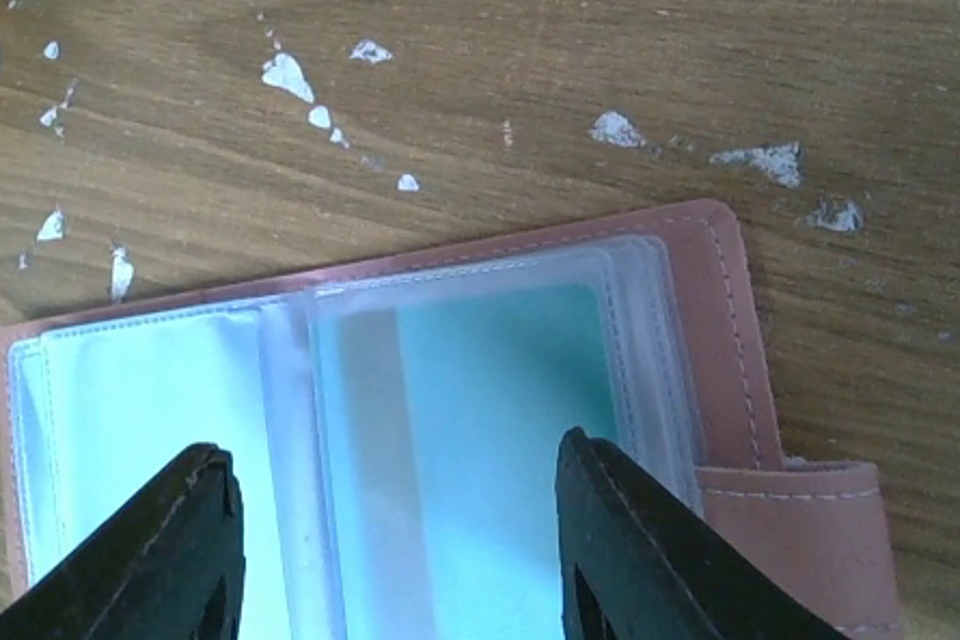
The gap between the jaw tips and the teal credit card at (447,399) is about 38 mm.
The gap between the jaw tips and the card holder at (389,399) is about 43 mm.
